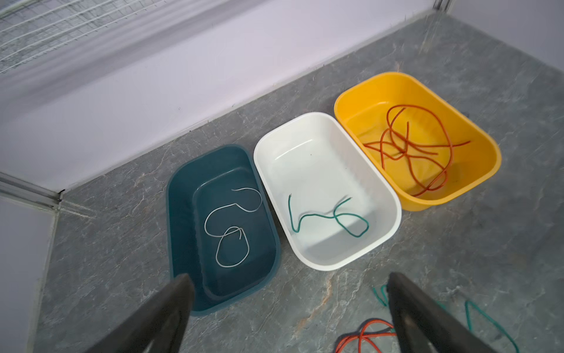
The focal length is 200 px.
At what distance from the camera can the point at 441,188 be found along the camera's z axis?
330 millimetres

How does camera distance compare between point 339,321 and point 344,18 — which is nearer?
point 339,321

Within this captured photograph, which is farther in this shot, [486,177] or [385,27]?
[385,27]

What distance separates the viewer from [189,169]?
38.4 cm

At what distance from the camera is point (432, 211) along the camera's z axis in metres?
0.32

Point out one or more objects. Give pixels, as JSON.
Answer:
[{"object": "white tub", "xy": [351, 254]}]

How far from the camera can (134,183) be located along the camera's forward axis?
1.538 feet

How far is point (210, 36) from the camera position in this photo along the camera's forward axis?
16.58 inches

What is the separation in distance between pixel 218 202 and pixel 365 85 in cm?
36.5

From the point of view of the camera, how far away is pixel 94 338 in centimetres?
33.0

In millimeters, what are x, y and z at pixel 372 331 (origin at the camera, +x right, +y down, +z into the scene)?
(118, 200, 269)

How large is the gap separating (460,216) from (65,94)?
0.74 m

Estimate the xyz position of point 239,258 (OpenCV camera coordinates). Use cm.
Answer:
(-7.9, 13.6, 34.1)

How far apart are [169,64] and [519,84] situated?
0.73m

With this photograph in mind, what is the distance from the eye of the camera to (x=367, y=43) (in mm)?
548

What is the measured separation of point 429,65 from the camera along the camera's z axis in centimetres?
46.9

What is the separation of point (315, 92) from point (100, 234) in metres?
0.57

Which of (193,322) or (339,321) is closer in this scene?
(339,321)
